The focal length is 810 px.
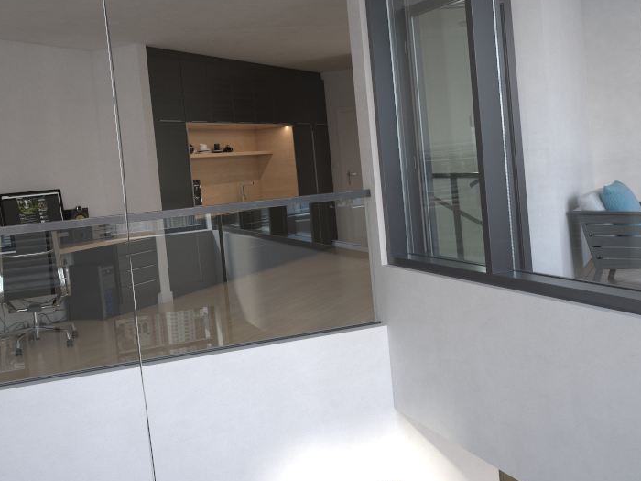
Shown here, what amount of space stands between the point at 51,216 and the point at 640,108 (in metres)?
5.96

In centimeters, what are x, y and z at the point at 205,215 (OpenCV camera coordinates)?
(-71, -15, 501)

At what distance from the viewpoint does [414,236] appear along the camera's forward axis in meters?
5.20

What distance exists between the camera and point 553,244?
3.81 metres

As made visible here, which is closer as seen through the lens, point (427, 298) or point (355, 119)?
point (427, 298)

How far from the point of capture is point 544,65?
370 cm

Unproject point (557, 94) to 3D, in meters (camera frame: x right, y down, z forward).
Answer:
(1.07, -0.66, 3.64)

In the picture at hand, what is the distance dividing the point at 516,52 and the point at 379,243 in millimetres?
1786

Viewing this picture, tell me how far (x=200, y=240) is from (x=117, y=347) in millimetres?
803

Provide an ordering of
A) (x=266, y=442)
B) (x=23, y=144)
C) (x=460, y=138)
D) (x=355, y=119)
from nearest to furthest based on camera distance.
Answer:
(x=460, y=138) → (x=266, y=442) → (x=23, y=144) → (x=355, y=119)

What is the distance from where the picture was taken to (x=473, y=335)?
429 centimetres

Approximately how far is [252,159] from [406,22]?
6744 mm

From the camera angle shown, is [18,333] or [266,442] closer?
[18,333]

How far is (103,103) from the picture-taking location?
337 inches

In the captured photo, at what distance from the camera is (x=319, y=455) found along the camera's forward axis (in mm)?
5245

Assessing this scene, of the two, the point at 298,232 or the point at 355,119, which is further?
the point at 355,119

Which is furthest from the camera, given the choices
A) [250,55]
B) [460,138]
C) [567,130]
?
[250,55]

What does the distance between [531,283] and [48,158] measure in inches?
221

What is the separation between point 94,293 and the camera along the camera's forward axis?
15.8ft

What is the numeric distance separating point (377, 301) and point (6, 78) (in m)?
4.32

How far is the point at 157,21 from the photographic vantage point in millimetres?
7241

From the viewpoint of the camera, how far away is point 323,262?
529cm

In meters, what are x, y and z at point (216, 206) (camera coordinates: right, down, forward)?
(-0.64, -0.21, 5.01)
